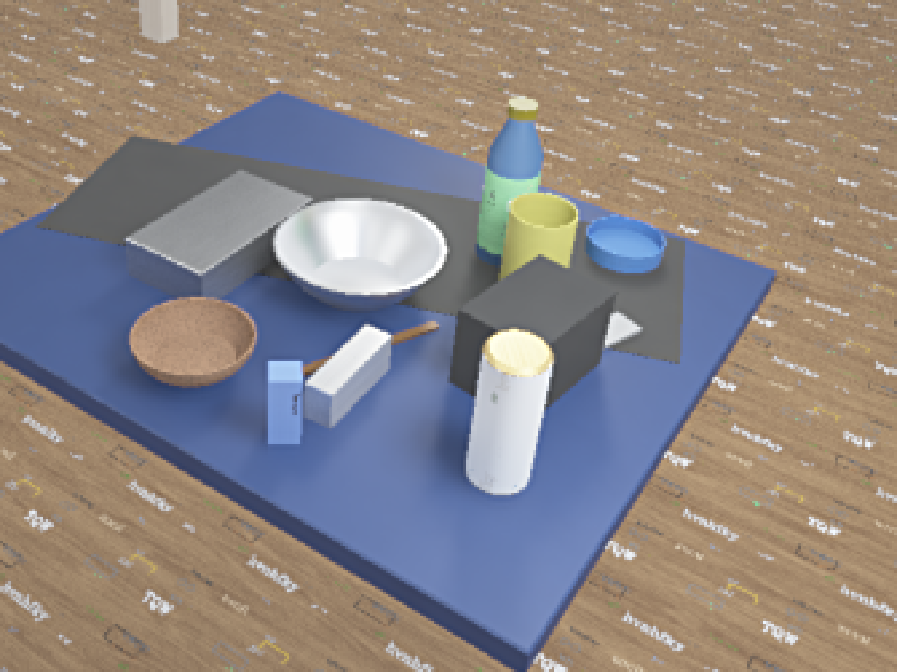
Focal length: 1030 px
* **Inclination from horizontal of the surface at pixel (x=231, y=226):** 0 deg
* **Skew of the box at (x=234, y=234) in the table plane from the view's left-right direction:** 60 deg
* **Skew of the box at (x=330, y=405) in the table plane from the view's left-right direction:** 62 deg
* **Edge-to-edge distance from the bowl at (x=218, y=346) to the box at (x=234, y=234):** 20 mm
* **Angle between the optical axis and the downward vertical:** 52 deg
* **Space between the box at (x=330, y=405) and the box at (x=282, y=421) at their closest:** 9 mm
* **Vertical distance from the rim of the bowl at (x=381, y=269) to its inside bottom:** 49 mm
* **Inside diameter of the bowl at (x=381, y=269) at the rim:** 168 mm
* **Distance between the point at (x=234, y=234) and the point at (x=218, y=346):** 138 mm
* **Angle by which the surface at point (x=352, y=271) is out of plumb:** 90 deg
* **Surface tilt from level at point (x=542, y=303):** 0 deg
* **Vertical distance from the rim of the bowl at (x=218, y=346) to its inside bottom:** 27 mm
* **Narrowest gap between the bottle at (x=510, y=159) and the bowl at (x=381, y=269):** 59 mm
